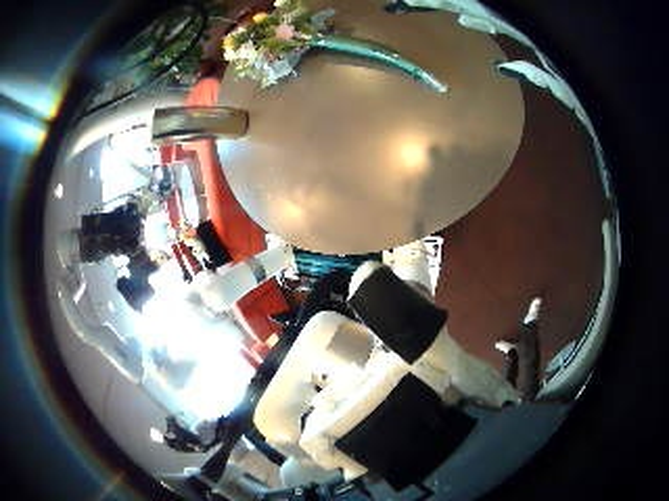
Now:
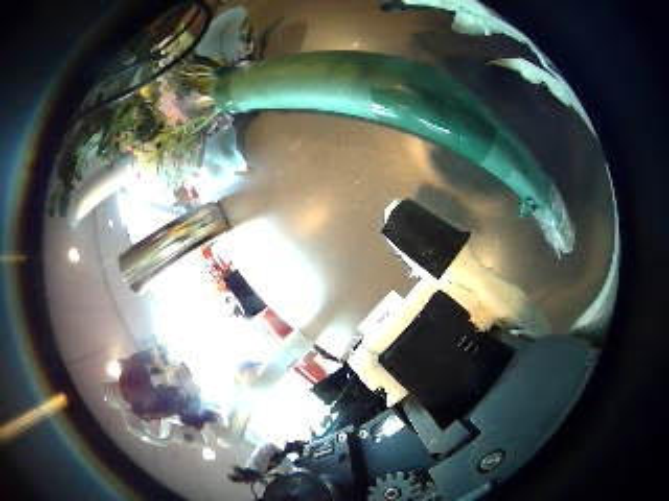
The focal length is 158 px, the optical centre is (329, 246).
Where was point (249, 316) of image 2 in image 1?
[214, 268]
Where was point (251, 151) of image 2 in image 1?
[304, 71]
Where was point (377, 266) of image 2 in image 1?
[365, 107]
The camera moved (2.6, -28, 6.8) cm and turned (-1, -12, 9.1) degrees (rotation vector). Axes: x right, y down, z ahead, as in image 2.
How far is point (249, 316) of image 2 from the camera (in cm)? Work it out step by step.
Match in image 1: (214, 268)
Lens distortion: too large to triangulate
Estimated depth: about 97.5 cm
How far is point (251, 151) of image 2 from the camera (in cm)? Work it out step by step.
Match in image 1: (304, 71)
Lens distortion: too large to triangulate
Estimated depth: about 15.9 cm
